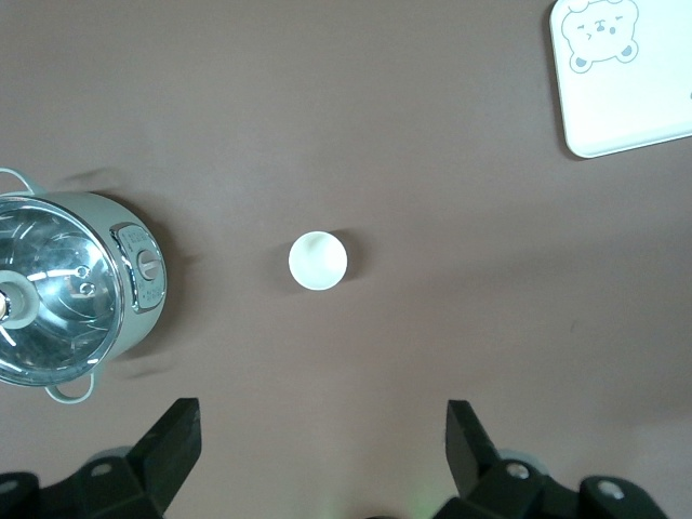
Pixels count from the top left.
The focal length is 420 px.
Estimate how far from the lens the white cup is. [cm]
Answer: about 58.4 centimetres
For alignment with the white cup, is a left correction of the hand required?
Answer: yep
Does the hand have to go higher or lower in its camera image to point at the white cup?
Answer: up
